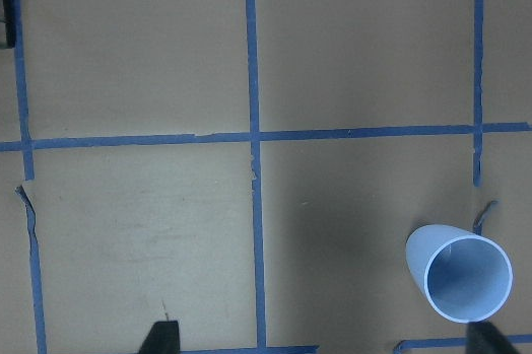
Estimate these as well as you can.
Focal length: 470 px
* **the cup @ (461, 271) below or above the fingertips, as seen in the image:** Above.
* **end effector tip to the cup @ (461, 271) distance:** 380 millimeters.
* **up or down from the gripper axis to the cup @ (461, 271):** Down.
